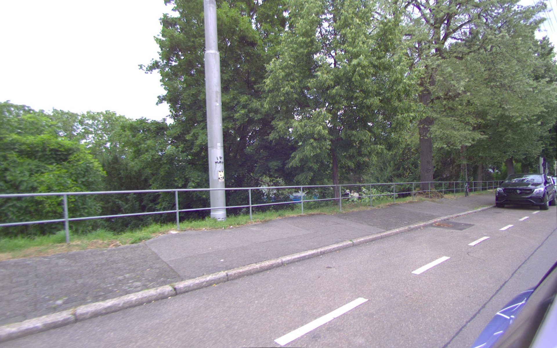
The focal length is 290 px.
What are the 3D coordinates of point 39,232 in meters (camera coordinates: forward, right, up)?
(6.43, -5.27, -1.32)

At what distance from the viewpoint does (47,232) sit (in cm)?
657

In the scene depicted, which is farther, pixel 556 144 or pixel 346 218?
pixel 556 144

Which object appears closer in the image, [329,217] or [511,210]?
[329,217]

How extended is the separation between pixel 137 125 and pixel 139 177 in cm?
570

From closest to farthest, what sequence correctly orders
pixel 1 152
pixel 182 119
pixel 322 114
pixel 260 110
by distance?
pixel 1 152
pixel 322 114
pixel 260 110
pixel 182 119

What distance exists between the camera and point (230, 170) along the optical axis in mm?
13414

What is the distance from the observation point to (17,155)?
655cm

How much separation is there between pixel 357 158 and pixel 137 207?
13.0 m

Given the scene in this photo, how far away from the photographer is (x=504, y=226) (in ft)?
28.0

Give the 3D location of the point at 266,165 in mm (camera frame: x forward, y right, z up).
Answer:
(12539, -367, 209)

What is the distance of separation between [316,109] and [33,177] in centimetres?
727

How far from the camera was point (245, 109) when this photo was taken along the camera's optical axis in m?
10.4

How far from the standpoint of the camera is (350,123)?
10557mm

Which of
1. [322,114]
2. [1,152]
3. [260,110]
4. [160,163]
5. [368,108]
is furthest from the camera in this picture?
[160,163]

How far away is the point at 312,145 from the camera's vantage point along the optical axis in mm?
9238

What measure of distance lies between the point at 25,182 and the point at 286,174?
861 cm

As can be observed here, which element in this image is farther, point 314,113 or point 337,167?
point 337,167

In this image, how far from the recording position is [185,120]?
13.7m

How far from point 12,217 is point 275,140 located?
7444 millimetres

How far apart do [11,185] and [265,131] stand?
769 centimetres

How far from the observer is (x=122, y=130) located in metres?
12.8

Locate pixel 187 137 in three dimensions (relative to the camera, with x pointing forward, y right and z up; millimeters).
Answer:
(11758, -3552, 1284)
